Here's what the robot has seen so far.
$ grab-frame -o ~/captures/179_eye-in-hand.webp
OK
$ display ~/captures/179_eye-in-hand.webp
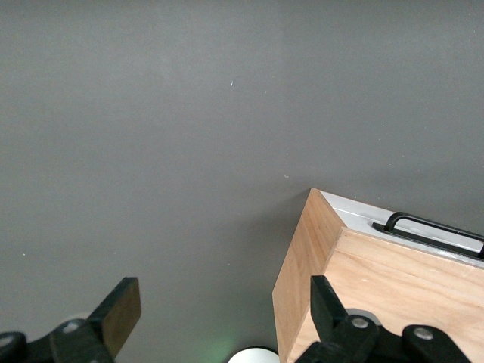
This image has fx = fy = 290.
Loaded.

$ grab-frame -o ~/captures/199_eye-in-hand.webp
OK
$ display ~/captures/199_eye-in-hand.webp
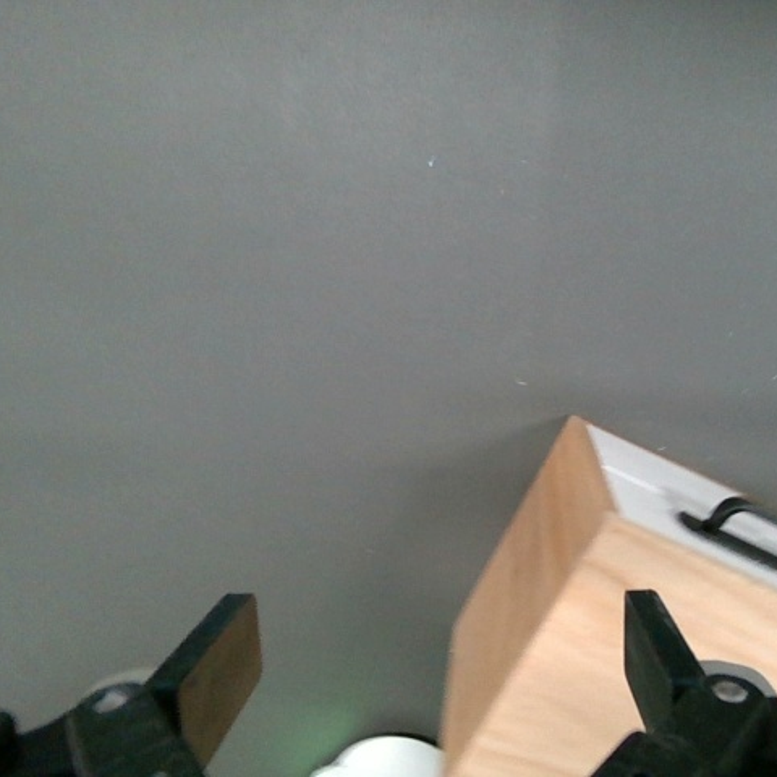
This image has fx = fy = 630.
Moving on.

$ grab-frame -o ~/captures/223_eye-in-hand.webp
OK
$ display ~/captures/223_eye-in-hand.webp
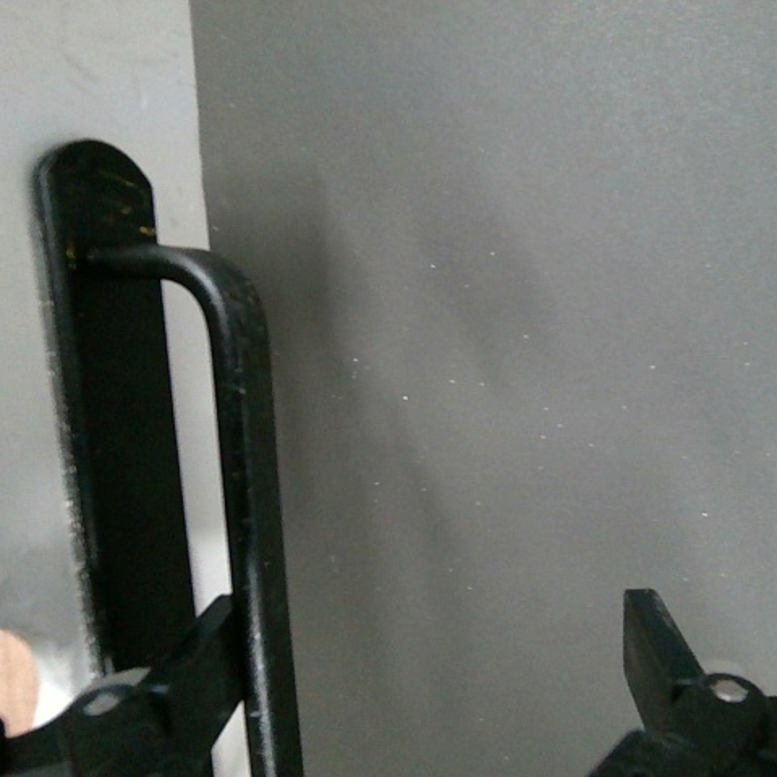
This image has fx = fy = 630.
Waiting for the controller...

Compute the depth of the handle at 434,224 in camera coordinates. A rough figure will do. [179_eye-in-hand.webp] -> 428 mm
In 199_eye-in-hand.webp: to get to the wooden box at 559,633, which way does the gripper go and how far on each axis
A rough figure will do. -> right by 59 mm / down by 111 mm / forward by 229 mm
